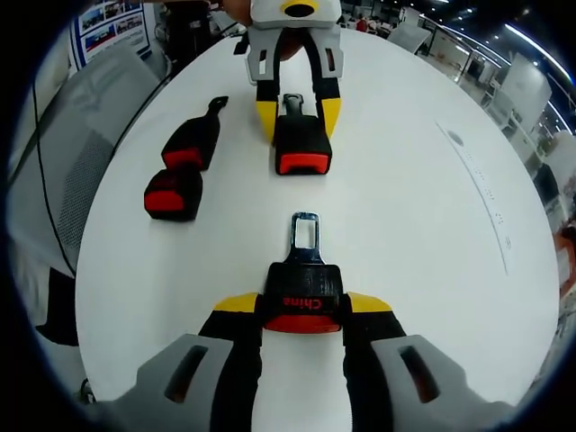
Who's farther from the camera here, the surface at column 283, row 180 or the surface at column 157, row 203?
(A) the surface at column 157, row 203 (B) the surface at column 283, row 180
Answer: (B) the surface at column 283, row 180
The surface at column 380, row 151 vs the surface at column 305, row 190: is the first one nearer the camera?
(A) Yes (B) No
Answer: (B) No
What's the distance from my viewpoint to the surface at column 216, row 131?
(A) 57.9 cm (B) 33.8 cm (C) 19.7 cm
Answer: (C) 19.7 cm
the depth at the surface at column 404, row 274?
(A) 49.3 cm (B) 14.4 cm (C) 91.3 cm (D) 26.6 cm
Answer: (B) 14.4 cm
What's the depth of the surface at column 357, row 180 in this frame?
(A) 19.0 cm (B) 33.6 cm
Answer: (A) 19.0 cm
